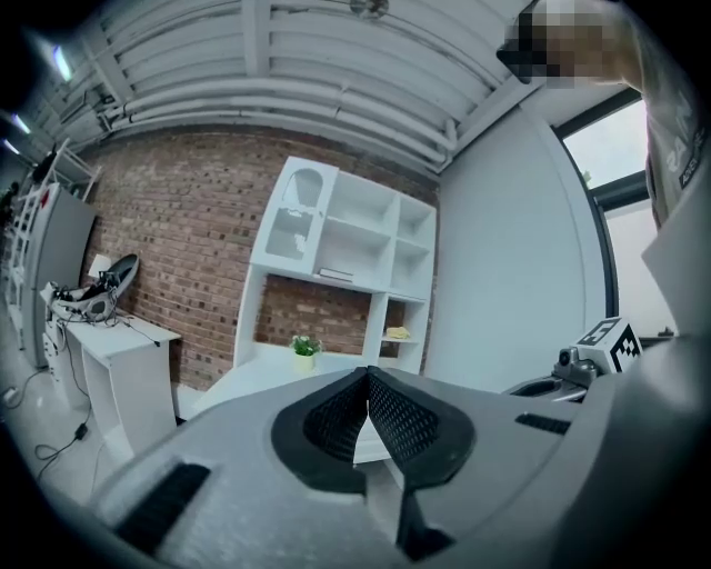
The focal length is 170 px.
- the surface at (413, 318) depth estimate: 104.4 cm
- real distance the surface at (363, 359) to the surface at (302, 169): 116.9 cm
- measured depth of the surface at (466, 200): 113.0 cm
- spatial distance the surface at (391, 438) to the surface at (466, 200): 154.1 cm
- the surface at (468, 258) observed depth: 107.3 cm
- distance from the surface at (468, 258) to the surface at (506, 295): 39.8 cm
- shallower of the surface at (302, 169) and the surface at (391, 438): the surface at (391, 438)
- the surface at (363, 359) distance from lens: 99.7 cm
